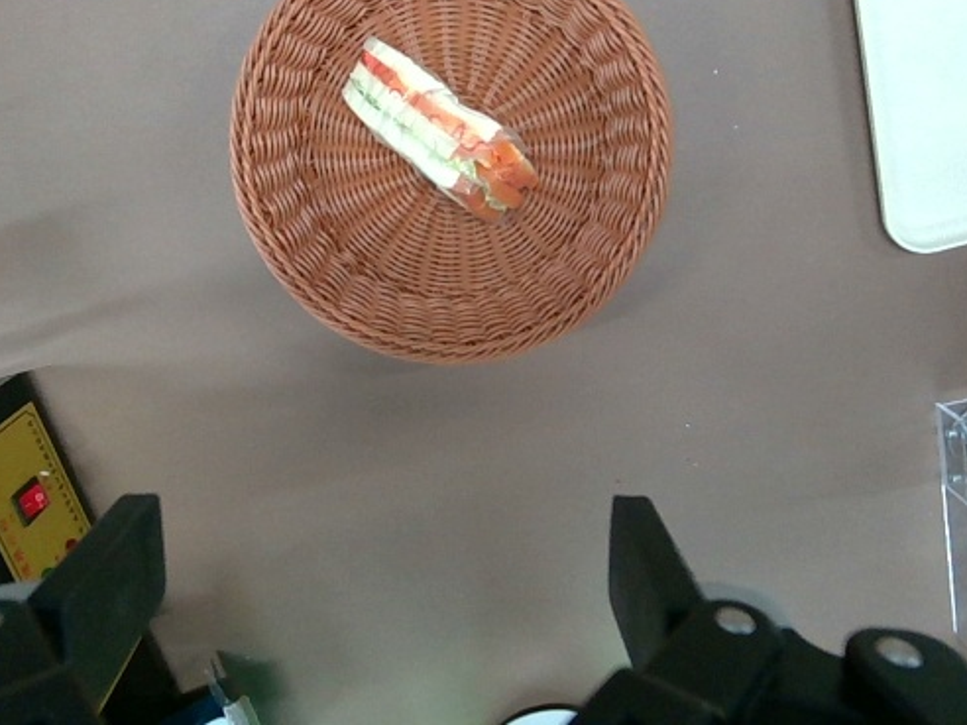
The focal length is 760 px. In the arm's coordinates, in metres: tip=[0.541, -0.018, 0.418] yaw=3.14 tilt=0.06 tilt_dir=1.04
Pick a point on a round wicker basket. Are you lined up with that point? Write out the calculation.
Round wicker basket: at (490, 6)
Going straight down, the gripper lands at: (446, 215)
Offset right in the image: about 0.033 m
Offset up in the image: about 0.145 m
Image right, in the arm's axes = (cos(yaw), sin(yaw)) = (cos(3.14), sin(3.14)) = (-1.000, 0.002)
Image up, in the arm's axes = (-sin(yaw), cos(yaw)) = (-0.002, -1.000)
Move = offset right * image right + offset up * image up = 0.033 * (-1.000, 0.002) + 0.145 * (-0.002, -1.000) = (-0.033, -0.145) m
Goal = tip + move = (0.541, -0.018) + (-0.033, -0.145) = (0.508, -0.163) m
Distance to move = sqrt((-0.033)^2 + (-0.145)^2) = 0.149 m
Lined up (within 0.02 m)? 0.149 >= 0.02, so no
